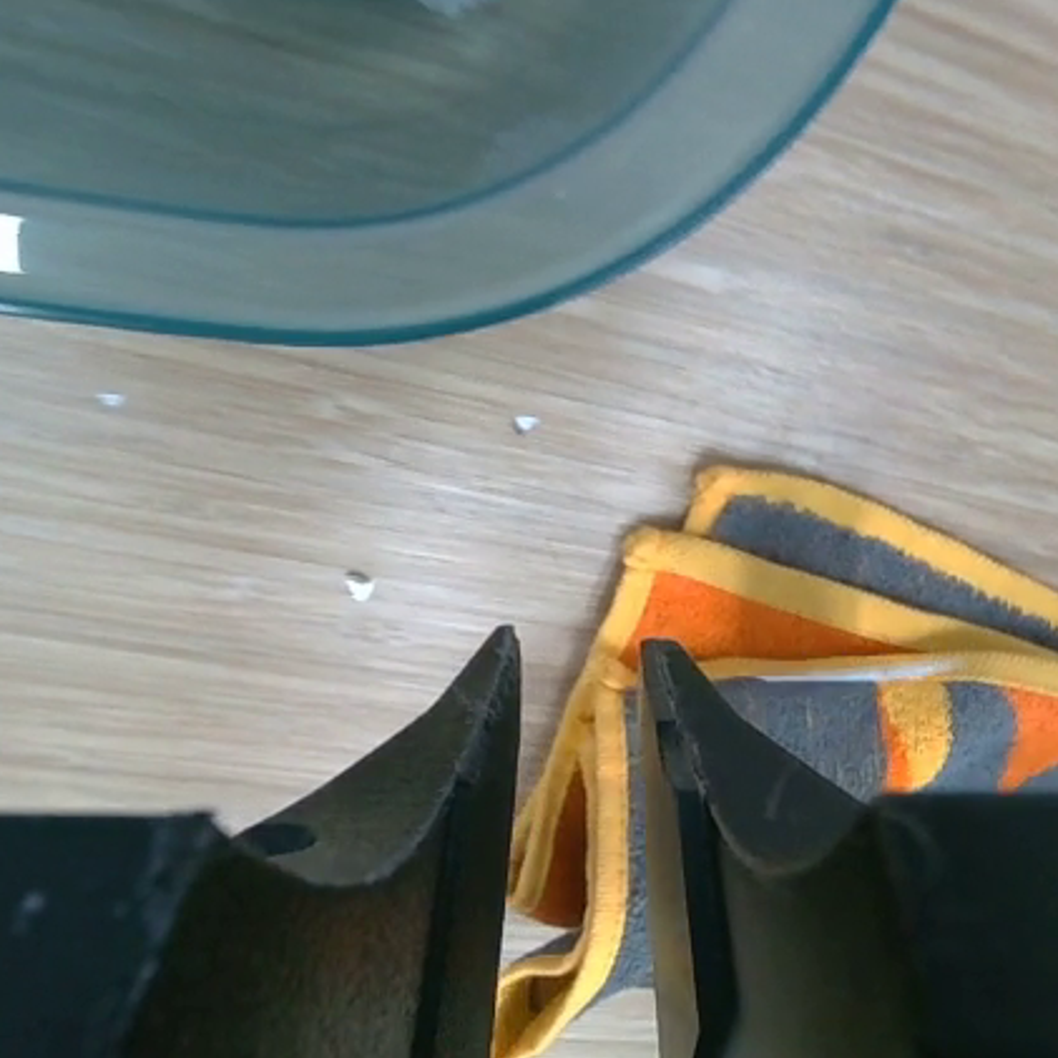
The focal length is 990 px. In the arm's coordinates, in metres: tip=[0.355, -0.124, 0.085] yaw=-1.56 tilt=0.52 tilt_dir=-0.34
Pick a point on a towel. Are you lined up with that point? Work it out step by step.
Towel: pixel (893, 654)
Spot straight below the gripper: (522, 495)
Offset right in the picture ≈ 0.088 m
Offset up in the picture ≈ -0.042 m
Picture right, in the arm's axes = (cos(yaw), sin(yaw)) = (cos(-1.56), sin(-1.56)) = (0.011, -1.000)
Picture up, in the arm's axes = (-sin(yaw), cos(yaw)) = (1.000, 0.011)
Move = offset right × picture right + offset up × picture up = 0.088 × (0.011, -1.000) + (-0.042) × (1.000, 0.011) = (-0.041, -0.088) m
Target = tip + move = (0.355, -0.124) + (-0.041, -0.088) = (0.314, -0.212) m
Length of the move = √((-0.041)² + (-0.088)²) = 0.097 m
Lined up (within 0.02 m)? 0.097 ≥ 0.02, so no
